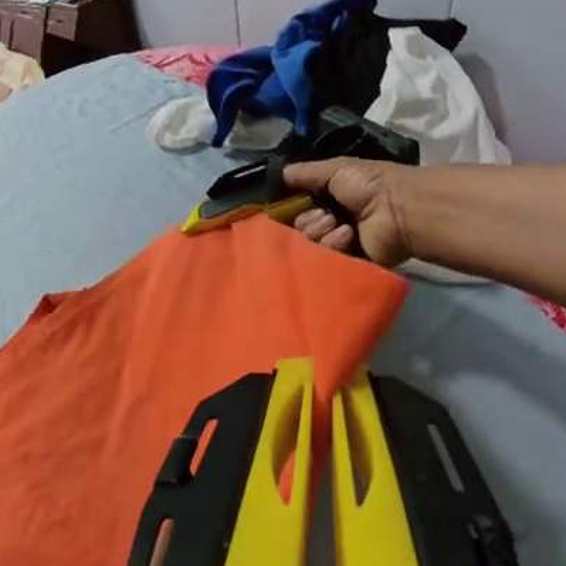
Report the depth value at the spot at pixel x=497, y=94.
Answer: 0.815 m.
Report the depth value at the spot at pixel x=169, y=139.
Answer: 0.809 m.
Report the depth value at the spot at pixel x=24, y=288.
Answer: 0.605 m.
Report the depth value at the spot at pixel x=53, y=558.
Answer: 0.346 m.
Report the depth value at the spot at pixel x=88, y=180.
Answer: 0.773 m.
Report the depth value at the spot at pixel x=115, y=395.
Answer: 0.488 m.
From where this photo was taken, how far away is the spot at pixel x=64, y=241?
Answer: 0.668 m.
